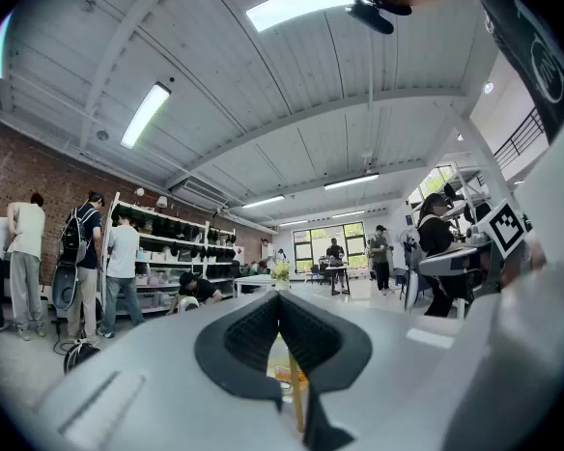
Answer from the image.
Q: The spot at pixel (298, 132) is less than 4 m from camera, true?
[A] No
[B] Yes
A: B
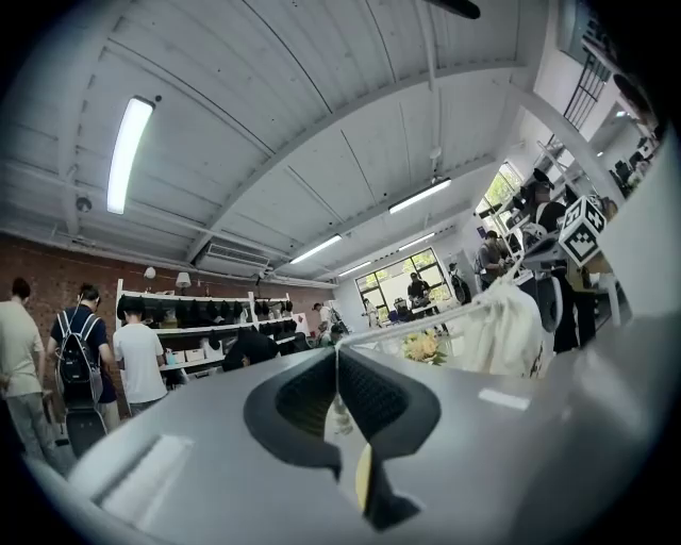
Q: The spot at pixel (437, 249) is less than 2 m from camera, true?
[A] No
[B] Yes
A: A
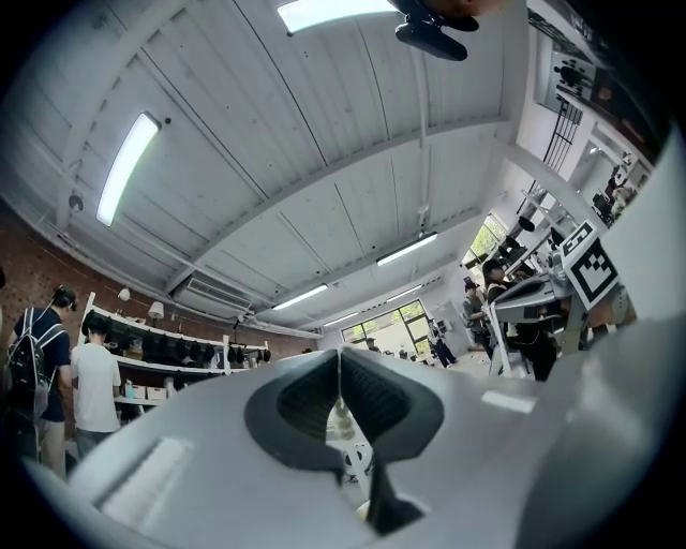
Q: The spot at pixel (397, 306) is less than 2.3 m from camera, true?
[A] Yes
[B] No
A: B
